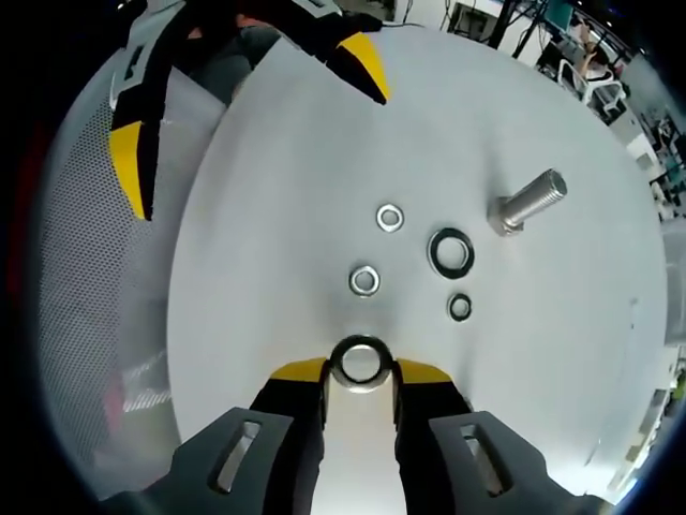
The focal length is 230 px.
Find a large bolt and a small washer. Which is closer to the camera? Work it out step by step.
Large bolt: at (508, 211), depth ≈ 12.8 cm
Small washer: at (389, 208), depth ≈ 14.9 cm
Depths: 12.8 < 14.9
Closer to the camera: large bolt
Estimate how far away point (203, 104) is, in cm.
15.5
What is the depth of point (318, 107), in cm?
17.0
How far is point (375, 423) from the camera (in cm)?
12.3
